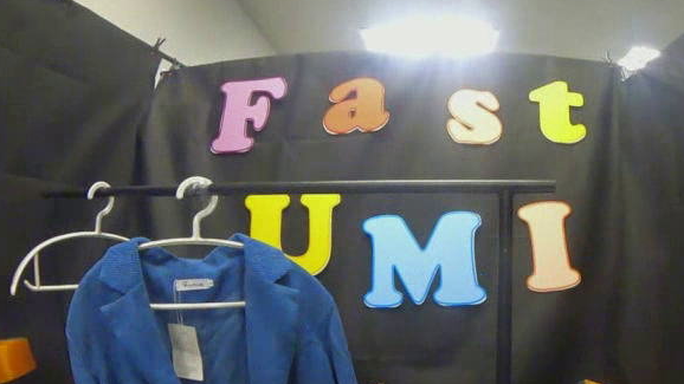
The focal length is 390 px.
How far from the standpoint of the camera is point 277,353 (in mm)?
493

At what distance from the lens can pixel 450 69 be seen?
51.43 inches

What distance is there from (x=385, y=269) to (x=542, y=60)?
1051 mm

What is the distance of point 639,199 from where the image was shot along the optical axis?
0.886 meters

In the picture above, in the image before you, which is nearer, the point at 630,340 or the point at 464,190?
the point at 464,190

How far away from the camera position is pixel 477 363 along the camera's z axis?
945 millimetres

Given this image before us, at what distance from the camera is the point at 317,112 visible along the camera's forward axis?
1.388m

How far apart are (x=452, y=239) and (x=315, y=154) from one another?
0.583 metres

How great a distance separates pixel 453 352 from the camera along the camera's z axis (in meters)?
0.974

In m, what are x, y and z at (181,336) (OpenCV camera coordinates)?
(-0.261, 0.224, 0.495)

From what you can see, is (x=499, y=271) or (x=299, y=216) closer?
(x=499, y=271)

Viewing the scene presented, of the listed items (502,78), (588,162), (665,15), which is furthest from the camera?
(665,15)

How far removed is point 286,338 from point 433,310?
65.3 cm

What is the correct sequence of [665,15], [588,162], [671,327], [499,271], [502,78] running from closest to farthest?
1. [499,271]
2. [671,327]
3. [588,162]
4. [502,78]
5. [665,15]

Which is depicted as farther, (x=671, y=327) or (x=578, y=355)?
(x=578, y=355)

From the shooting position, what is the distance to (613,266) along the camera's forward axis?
2.987ft

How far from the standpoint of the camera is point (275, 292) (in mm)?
523

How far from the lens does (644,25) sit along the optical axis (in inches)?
85.43

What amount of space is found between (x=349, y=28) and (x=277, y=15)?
0.700 metres

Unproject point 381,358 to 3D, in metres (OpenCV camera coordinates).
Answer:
(0.084, 0.548, 1.016)

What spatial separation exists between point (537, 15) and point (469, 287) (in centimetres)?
277.4

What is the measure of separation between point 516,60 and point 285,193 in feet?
3.834

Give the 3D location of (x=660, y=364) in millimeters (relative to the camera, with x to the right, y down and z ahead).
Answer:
(786, 526, 627)
